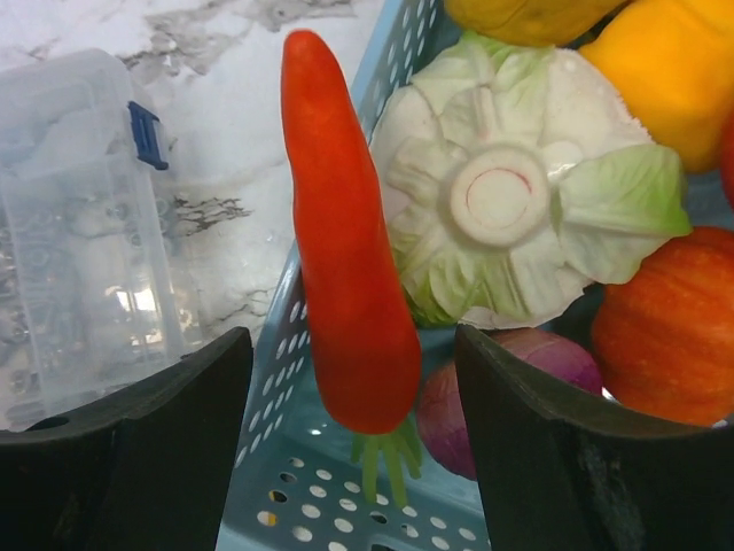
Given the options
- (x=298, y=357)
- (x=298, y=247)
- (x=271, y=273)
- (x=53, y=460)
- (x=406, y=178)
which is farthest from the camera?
(x=271, y=273)

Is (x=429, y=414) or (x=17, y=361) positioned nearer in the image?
(x=429, y=414)

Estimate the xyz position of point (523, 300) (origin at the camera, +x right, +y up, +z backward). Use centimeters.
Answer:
(5.6, -0.8, -16.3)

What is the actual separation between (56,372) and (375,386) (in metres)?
0.19

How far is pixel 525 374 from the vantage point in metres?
0.10

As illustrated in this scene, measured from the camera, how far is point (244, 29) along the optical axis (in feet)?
0.80

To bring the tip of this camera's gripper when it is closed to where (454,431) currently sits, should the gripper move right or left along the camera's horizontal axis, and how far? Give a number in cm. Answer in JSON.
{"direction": "right", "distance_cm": 3.7}

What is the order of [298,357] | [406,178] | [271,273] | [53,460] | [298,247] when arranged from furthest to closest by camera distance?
[271,273], [298,357], [406,178], [298,247], [53,460]

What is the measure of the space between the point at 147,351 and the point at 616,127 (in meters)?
0.24

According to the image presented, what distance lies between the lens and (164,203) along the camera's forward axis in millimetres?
234

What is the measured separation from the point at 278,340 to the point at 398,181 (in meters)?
0.07

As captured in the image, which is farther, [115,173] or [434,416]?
[115,173]

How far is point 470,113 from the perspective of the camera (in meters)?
0.16

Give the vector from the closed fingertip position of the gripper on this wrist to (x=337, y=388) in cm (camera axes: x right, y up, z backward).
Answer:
(-0.6, -2.1, -1.6)

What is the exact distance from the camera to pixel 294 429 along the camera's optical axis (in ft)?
0.77

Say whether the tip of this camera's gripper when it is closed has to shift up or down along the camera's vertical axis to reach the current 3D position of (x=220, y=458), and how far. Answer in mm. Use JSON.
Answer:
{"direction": "down", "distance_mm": 26}

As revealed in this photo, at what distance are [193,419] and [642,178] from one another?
157mm

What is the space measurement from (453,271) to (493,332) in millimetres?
36

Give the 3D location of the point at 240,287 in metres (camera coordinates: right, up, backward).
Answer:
(-0.070, -0.005, -0.242)

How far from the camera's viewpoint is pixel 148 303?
0.789ft

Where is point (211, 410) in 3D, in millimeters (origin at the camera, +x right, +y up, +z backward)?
(-38, -32, -107)

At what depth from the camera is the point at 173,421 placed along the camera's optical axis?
8.7 cm

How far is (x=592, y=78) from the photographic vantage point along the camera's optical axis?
0.16 metres

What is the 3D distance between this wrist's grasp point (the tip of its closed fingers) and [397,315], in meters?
0.02

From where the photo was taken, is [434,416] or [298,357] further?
[298,357]

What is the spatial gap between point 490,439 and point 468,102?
0.11 m

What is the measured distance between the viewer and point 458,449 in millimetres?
163
